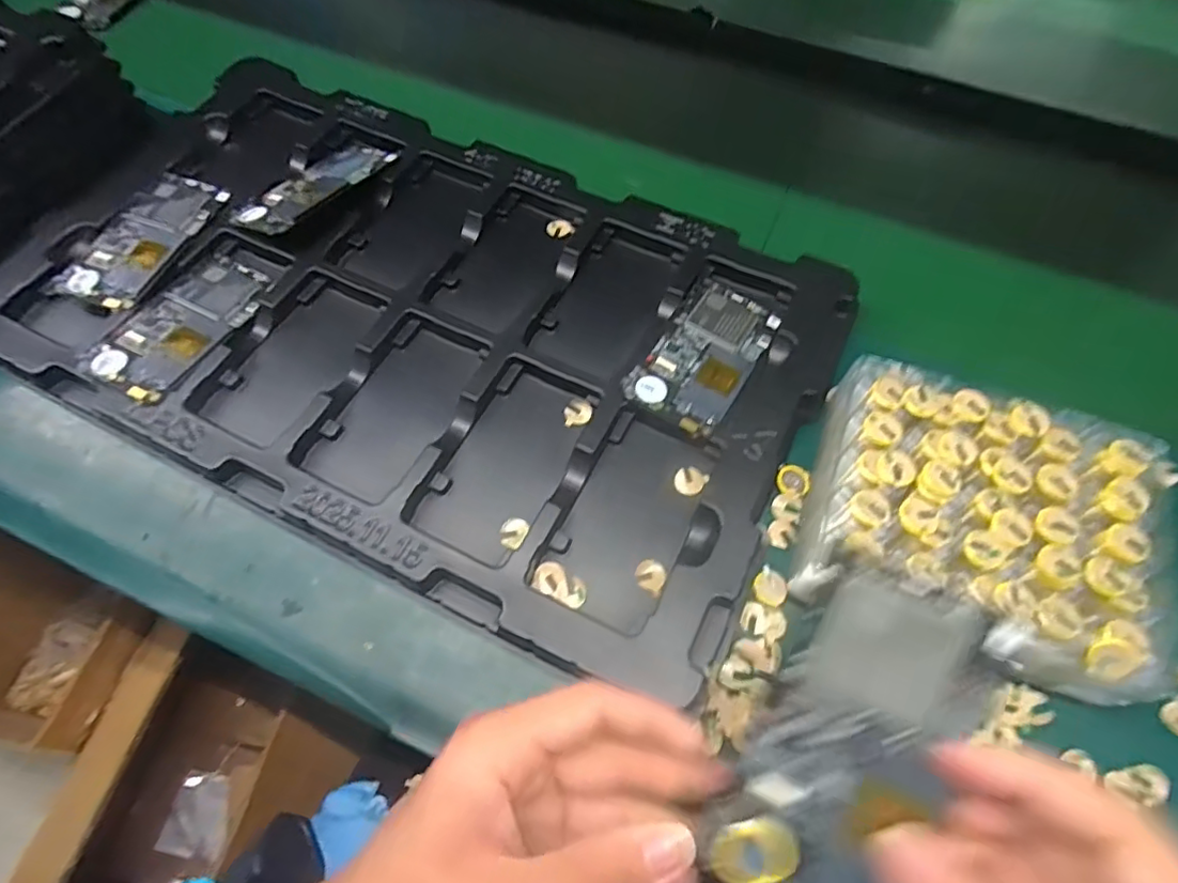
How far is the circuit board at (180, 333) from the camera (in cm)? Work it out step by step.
Endpoints: (113, 386), (256, 256)
Actual size ≈ 13.2 cm
Size in the image = √((256 − 113)² + (386 − 256)²) = 193 px
Focal length ≈ 620 px
Depth = focal length × actual size ÷ size in the image = 620 × 13.2 ÷ 193 = 42.4 cm
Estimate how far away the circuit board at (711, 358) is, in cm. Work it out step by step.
Endpoints: (734, 289), (655, 411)
Actual size ≈ 9.8 cm
Size in the image = √((734 − 655)² + (411 − 289)²) = 145 px
Depth = focal length × actual size ÷ size in the image = 620 × 9.8 ÷ 145 = 41.9 cm
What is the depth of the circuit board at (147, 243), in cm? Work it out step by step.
Endpoints: (44, 291), (228, 194)
Actual size ≈ 15.4 cm
Size in the image = √((228 − 44)² + (291 − 194)²) = 208 px
Depth = focal length × actual size ÷ size in the image = 620 × 15.4 ÷ 208 = 45.9 cm
